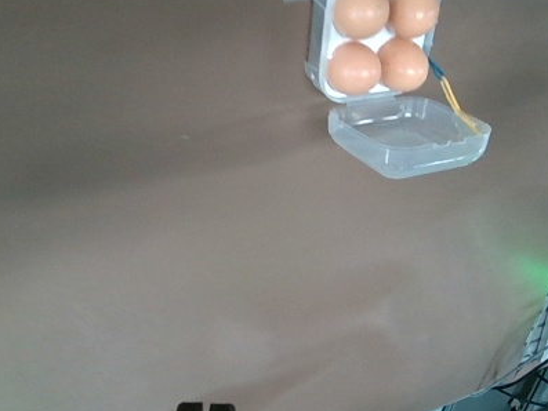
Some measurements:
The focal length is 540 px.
the spot at pixel column 412, row 123 camera distance	0.472 m
d_depth(the spot at pixel column 282, row 283, the spot at pixel column 24, row 26)	0.256 m
Euclidean distance the spot at pixel column 412, row 123 to the spot at pixel column 374, row 95	0.044 m
measured depth of the spot at pixel column 138, row 364	0.585 m
